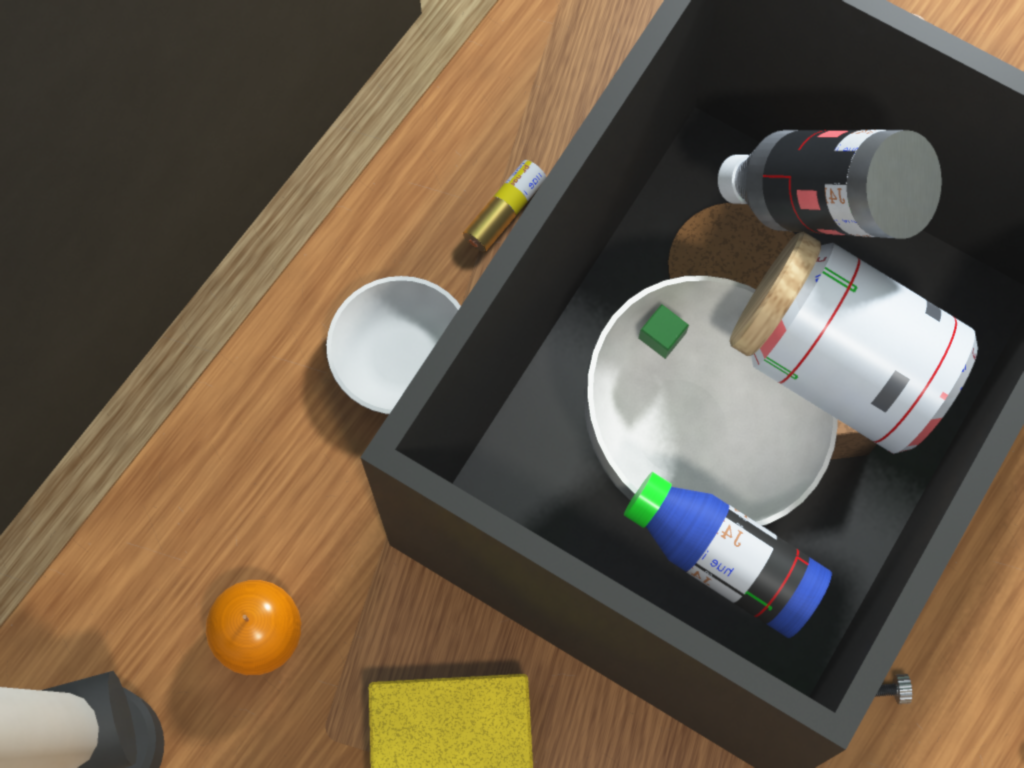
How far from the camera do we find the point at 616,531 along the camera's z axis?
115.0cm

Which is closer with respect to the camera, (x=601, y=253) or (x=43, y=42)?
(x=601, y=253)

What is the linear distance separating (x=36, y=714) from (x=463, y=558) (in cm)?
27.9

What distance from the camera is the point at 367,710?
1118 millimetres

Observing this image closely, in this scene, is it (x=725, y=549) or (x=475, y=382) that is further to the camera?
(x=475, y=382)

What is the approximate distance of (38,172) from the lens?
1.442 m

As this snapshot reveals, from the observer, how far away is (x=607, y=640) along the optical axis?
1.004m

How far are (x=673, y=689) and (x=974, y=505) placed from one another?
213 millimetres

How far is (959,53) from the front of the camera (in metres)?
1.016

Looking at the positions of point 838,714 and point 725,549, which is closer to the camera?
point 838,714

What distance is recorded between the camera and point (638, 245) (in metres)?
1.213

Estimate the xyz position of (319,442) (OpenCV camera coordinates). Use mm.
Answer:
(-131, 40, 1174)

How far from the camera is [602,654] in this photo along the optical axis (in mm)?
1056

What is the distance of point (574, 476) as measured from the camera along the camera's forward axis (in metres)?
1.162

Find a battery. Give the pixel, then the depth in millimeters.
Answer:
(504, 206), 1204 millimeters

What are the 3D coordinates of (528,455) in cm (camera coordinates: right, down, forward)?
(1.1, 4.8, 116.7)

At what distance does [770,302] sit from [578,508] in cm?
23.9

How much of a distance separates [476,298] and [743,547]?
205 mm
